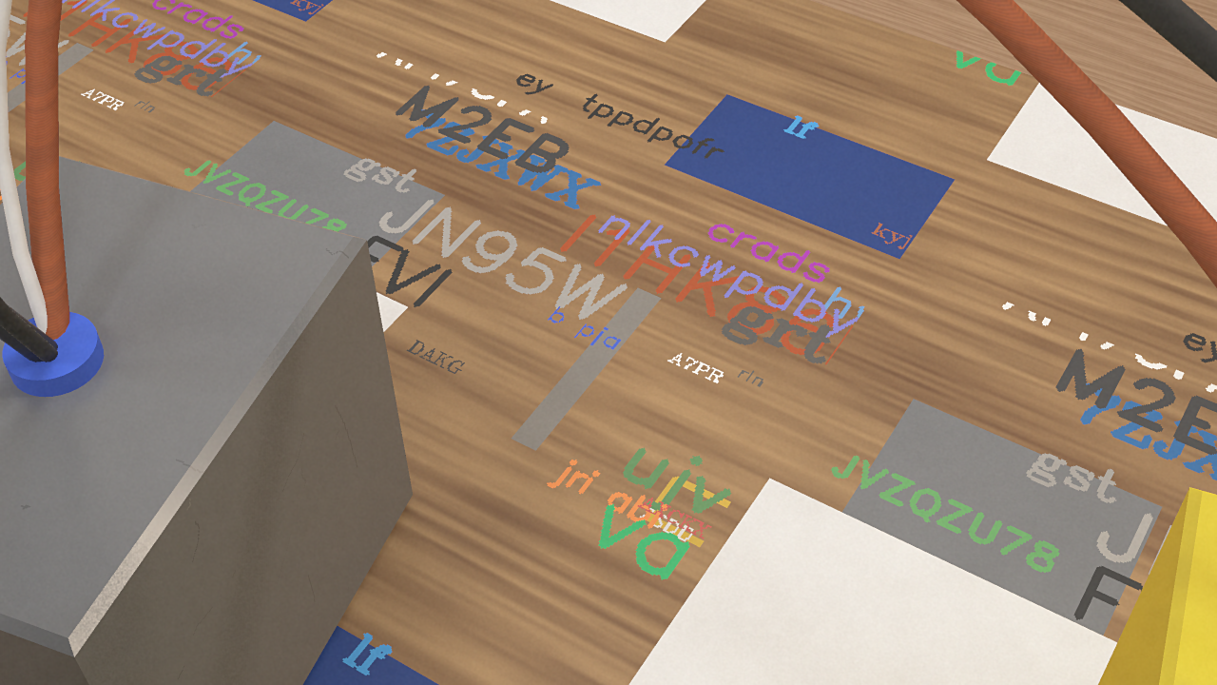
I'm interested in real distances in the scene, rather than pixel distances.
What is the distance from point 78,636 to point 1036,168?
33.6cm

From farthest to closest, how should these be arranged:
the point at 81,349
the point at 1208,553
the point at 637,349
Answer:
the point at 637,349 > the point at 81,349 > the point at 1208,553

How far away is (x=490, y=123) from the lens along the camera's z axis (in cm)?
49.9

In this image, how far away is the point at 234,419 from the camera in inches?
11.47

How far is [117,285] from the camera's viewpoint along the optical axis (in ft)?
1.03

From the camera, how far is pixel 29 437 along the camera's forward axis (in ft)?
0.94

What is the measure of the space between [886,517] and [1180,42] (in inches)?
10.50

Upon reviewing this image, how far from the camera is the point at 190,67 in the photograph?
0.52 m

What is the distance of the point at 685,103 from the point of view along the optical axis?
1.656 ft

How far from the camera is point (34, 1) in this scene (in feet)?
0.98

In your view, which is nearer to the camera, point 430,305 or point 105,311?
point 105,311

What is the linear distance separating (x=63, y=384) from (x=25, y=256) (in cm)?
2.7

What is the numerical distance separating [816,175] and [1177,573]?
0.762 ft

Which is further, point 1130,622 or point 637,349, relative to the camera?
point 637,349

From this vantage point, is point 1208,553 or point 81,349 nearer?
point 1208,553

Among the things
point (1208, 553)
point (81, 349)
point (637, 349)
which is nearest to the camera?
point (1208, 553)

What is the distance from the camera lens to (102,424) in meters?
0.29

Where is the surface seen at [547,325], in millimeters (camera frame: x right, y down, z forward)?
(-18, -5, 437)

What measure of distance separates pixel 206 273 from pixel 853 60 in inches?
10.90

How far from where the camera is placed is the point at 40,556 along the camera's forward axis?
26.9cm

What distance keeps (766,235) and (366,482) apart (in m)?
0.16

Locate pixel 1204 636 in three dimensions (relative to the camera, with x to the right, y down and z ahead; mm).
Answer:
(103, 51, 260)

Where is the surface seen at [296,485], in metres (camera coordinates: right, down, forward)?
(-0.067, 0.031, 0.325)
